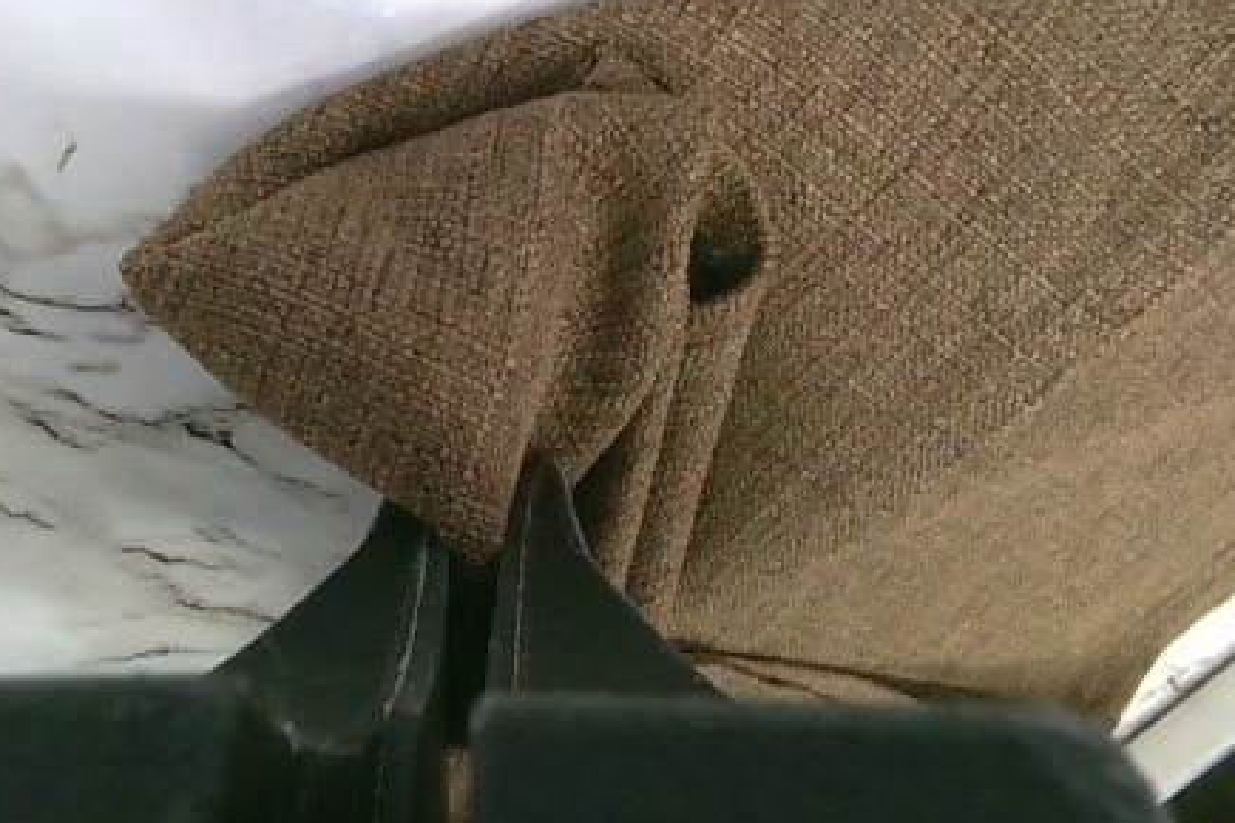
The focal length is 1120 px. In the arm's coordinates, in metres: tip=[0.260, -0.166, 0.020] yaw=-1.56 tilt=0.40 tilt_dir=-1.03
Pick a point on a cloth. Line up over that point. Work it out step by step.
Cloth: pixel (949, 293)
Spot straight below the gripper: (474, 451)
Error right in the picture ≈ 0.068 m
Error up in the picture ≈ 0.016 m
Picture right, in the arm's axes = (cos(yaw), sin(yaw)) = (cos(-1.56), sin(-1.56)) = (0.011, -1.000)
Picture up, in the arm's axes = (-sin(yaw), cos(yaw)) = (1.000, 0.011)
Move = error right × picture right + error up × picture up = 0.068 × (0.011, -1.000) + 0.016 × (1.000, 0.011) = (0.017, -0.068) m
New position = tip + move = (0.260, -0.166) + (0.017, -0.068) = (0.277, -0.234) m
Distance to move = √(0.017² + (-0.068)²) = 0.070 m
Lined up before moving (within 0.02 m)? 0.070 ≥ 0.02, so no
